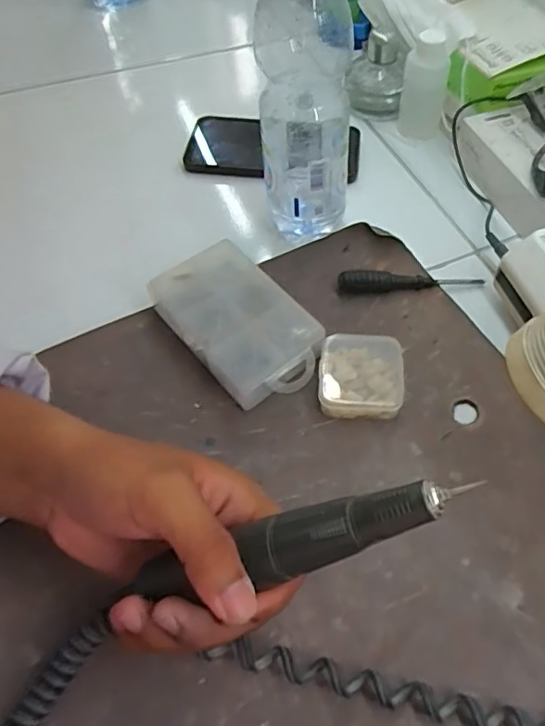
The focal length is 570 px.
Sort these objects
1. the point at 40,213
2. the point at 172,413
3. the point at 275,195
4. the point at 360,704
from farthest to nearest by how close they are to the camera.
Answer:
the point at 40,213
the point at 275,195
the point at 172,413
the point at 360,704

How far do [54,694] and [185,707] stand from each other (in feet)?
0.202

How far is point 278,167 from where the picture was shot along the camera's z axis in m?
0.423

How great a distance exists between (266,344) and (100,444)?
0.434 feet

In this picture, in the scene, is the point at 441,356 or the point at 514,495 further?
the point at 441,356

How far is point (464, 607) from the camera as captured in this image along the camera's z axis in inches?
12.72

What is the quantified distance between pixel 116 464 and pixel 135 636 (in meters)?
0.073

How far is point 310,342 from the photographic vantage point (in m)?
0.389

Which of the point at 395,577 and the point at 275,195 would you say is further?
the point at 275,195

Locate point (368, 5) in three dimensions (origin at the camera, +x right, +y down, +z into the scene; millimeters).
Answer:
(110, -419, 596)

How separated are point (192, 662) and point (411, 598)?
0.384 feet

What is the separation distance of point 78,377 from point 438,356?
25.2 centimetres

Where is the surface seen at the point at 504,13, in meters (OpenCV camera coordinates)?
(0.237, -0.359, 0.507)

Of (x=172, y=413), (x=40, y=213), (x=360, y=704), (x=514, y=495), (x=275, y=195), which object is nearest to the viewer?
(x=360, y=704)

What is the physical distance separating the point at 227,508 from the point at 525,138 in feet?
1.343

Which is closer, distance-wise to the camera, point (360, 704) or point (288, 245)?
point (360, 704)

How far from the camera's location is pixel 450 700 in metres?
0.300

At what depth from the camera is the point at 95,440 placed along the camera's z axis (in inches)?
11.63

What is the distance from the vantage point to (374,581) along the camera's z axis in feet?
1.103

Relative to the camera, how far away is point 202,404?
0.401 meters

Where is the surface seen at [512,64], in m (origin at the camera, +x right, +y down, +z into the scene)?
(0.220, -0.275, 0.461)

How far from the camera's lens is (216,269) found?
0.428 m

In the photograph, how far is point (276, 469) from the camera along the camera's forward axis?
37.4cm
